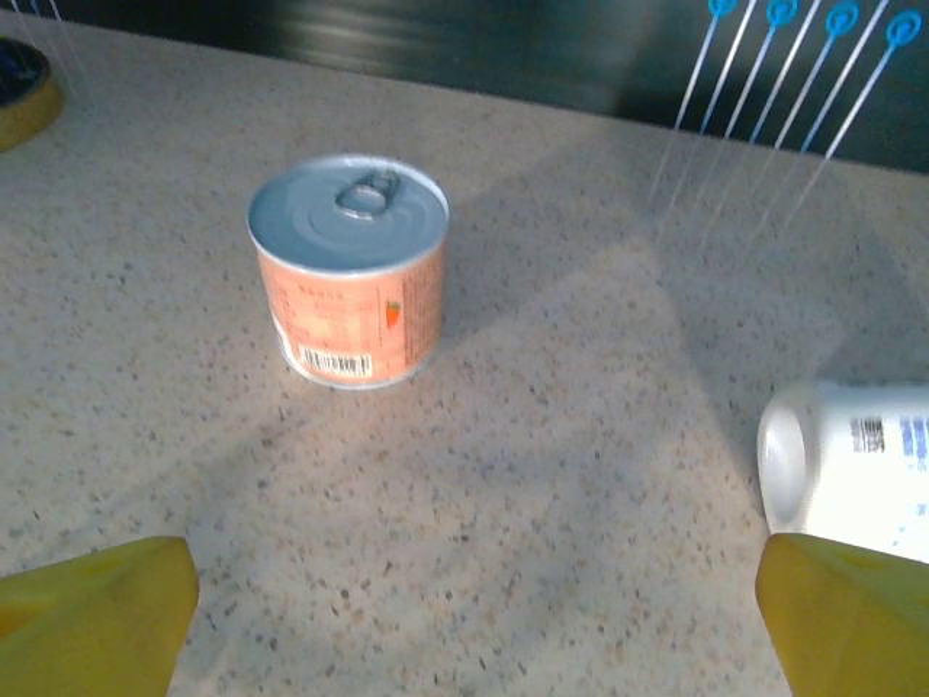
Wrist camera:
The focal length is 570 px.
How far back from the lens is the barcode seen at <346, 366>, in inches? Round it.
9 inches.
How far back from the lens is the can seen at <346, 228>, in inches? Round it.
8 inches.
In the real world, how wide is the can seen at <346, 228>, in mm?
66 millimetres.
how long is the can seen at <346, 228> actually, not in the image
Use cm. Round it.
10 centimetres.
